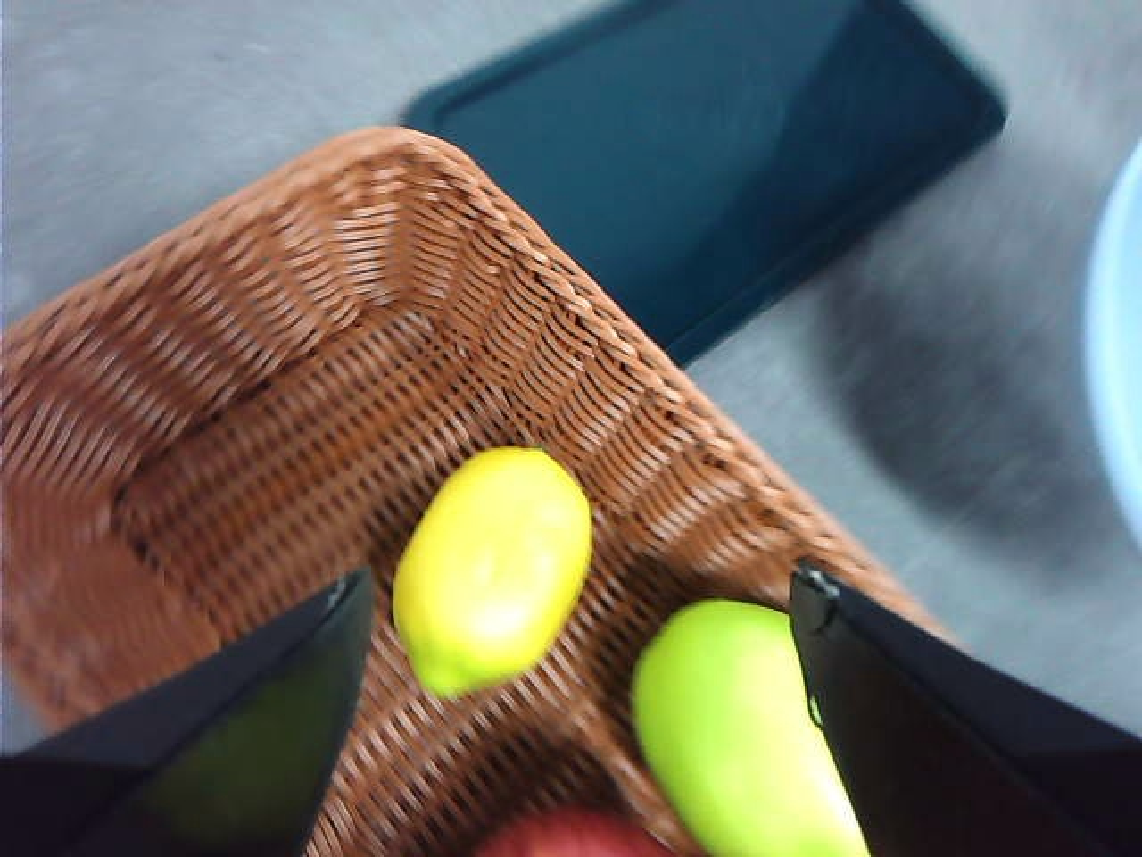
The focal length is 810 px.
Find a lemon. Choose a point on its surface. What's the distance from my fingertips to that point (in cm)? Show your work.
Where the fingertips would meet: pixel (584, 593), depth ≈ 13.3 cm
Lemon: pixel (491, 565), depth ≈ 23.7 cm
Forward = object depth − fingertip depth = 23.7 − 13.3 = 10.4 cm
Right of the fingertips ≈ -2.7 cm
Down from the fingertips ≈ 1.3 cm
Straight-line distance = √(forward² + right² + down²) = √(10.4² + (-2.7)² + 1.3²) = 10.8 cm
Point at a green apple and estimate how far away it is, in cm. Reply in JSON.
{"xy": [732, 732], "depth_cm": 21.8}
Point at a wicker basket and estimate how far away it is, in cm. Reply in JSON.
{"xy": [270, 322], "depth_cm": 29.4}
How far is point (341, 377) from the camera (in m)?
0.31
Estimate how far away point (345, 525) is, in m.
0.29
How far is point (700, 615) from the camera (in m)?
0.24
